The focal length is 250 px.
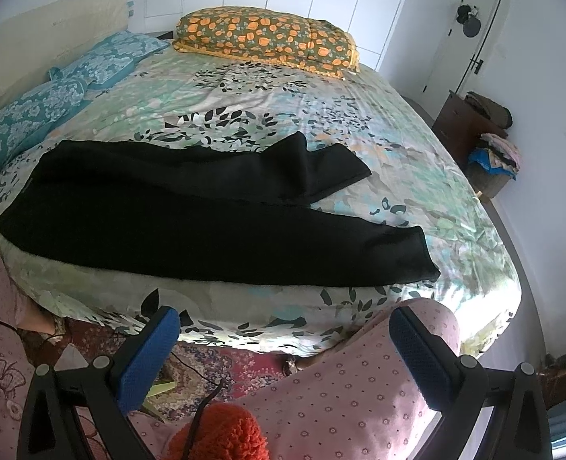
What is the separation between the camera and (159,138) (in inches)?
21.70

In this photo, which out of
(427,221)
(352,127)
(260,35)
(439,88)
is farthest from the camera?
(439,88)

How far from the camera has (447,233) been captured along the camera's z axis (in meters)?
0.489

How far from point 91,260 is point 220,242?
219mm

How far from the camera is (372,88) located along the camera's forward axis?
1055 millimetres

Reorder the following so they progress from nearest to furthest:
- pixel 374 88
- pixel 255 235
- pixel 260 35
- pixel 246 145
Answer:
pixel 255 235, pixel 246 145, pixel 260 35, pixel 374 88

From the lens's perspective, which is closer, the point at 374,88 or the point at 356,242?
the point at 356,242

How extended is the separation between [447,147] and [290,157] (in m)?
1.902

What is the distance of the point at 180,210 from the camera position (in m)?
0.392

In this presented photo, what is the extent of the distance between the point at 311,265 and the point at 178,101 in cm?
68.7

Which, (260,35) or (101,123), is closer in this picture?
(101,123)

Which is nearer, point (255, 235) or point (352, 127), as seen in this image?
point (255, 235)

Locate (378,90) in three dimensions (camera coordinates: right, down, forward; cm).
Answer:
(48.4, -71.3, 105.4)

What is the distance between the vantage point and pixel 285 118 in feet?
2.217

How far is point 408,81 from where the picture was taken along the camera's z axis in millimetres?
2429

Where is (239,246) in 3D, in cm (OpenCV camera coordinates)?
(-6.6, 2.4, 37.1)

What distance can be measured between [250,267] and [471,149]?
208.2 centimetres

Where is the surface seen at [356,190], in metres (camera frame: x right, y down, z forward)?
(0.160, -0.086, 0.521)

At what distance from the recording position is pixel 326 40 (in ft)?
2.969

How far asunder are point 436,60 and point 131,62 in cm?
319.5

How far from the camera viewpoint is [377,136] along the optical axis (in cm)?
71.4

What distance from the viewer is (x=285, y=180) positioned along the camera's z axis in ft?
1.569

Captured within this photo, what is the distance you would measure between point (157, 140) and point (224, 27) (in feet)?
2.617
